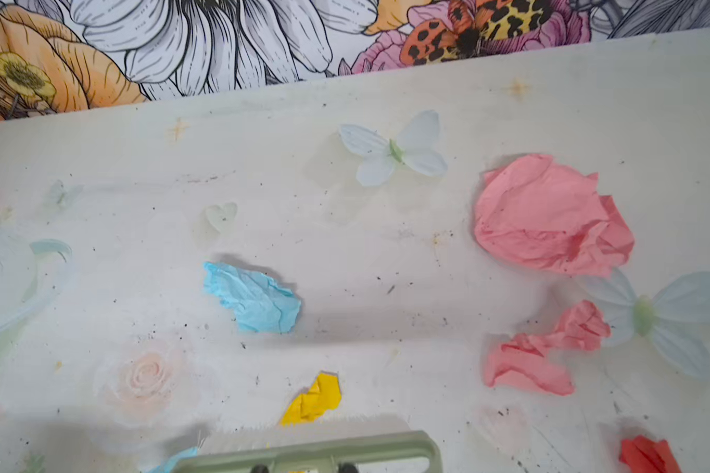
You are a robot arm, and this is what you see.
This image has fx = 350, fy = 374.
If the pink wad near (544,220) swapped spots with whatever lies at the centre of the frame, would the pink wad head right or left?

left

After a horizontal flip (left swapped with right), which half of the image would the pink wad be in, left or right?

left

